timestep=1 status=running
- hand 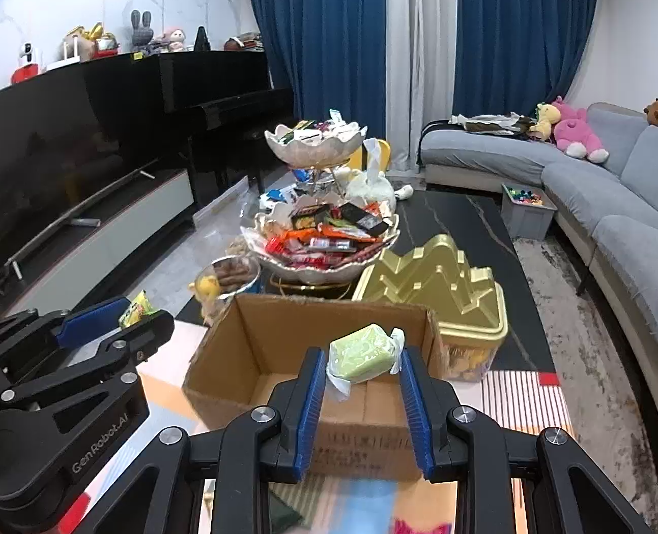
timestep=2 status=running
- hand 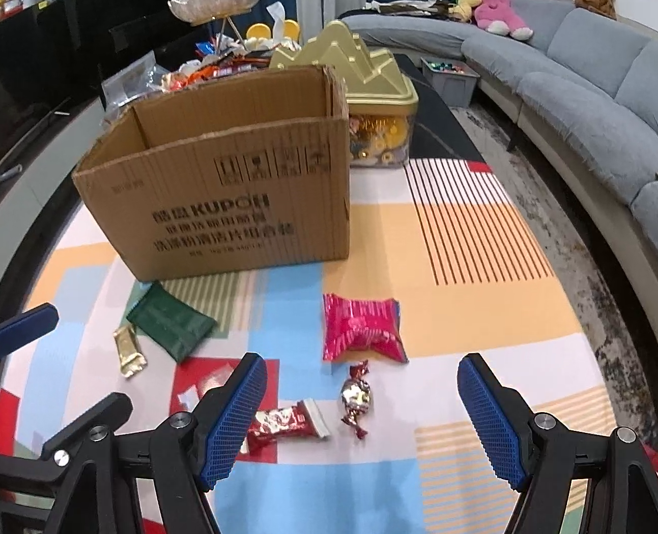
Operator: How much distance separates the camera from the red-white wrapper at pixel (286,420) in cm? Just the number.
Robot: 19.8
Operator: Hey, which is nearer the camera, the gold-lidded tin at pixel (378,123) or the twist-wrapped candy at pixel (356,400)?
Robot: twist-wrapped candy
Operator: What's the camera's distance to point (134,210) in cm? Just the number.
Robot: 22.8
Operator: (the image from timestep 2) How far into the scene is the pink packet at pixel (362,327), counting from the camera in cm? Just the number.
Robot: 22.4
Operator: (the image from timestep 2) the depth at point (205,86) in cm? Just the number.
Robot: 28.0
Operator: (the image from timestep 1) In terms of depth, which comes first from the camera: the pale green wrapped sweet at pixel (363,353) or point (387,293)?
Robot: pale green wrapped sweet at pixel (363,353)
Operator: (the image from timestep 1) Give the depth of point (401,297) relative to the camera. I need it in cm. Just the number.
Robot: 38.3
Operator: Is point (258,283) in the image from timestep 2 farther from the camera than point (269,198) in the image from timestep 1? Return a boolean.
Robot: false
